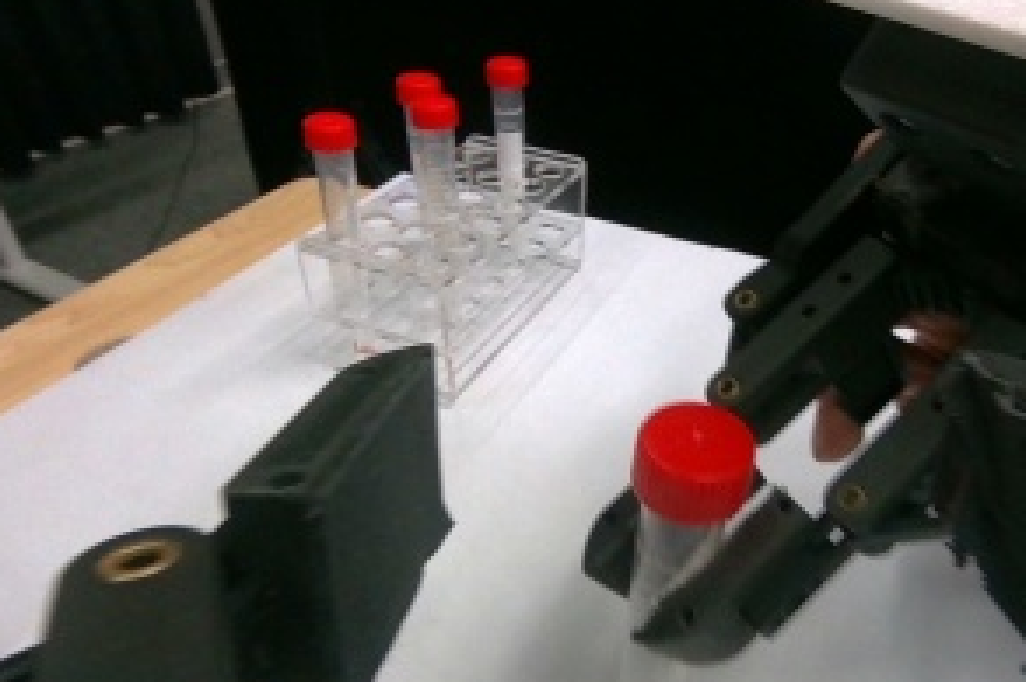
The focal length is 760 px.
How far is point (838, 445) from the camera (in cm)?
20.5
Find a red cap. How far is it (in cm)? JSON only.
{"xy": [695, 445], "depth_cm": 13.4}
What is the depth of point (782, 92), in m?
0.90
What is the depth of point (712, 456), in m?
0.13
